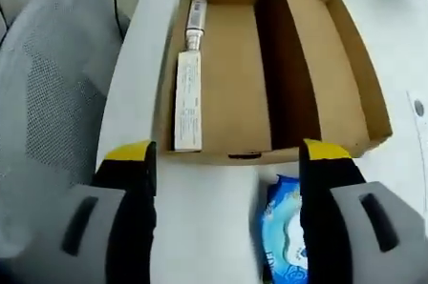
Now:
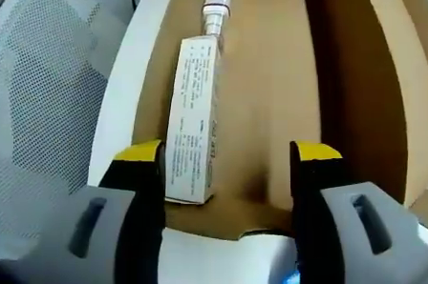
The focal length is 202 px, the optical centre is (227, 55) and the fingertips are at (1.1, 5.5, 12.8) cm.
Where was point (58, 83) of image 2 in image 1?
[66, 86]
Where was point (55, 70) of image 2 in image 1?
[63, 75]
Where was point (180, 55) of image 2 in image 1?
[179, 63]
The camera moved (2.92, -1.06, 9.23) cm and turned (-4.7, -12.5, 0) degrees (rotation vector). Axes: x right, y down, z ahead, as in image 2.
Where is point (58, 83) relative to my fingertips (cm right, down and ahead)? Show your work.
In image 1: (66, 86)
Lens distortion: too large to triangulate
Depth by eye ≈ 19.0 cm
Right of the camera ≈ -21.6 cm
Down from the camera ≈ 3.6 cm
From the fingertips = (right, down, depth) - fingertips = (-21.6, 3.6, 19.0) - (1.1, 5.5, 12.8) = (-22.7, -1.9, 6.2) cm
Between the fingers? no
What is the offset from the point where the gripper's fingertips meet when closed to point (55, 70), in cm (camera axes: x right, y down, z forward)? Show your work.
In image 1: (63, 75)
Lens distortion: too large to triangulate
Depth by eye ≈ 18.8 cm
Right of the camera ≈ -21.9 cm
Down from the camera ≈ 1.9 cm
From the fingertips = (right, down, depth) - fingertips = (-21.9, 1.9, 18.8) - (1.1, 5.5, 12.8) = (-23.0, -3.6, 6.0) cm
Between the fingers? no
